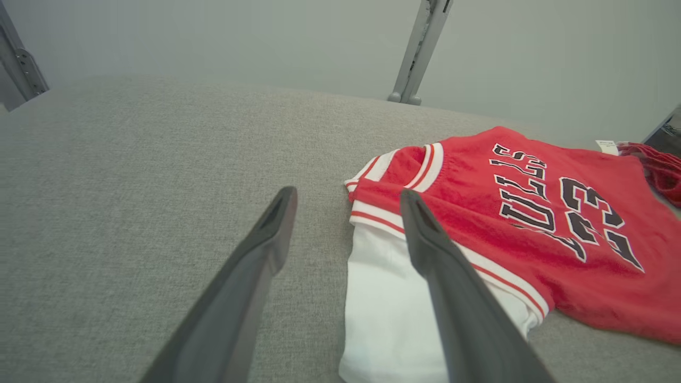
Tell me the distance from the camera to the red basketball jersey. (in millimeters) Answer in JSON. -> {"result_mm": 237}
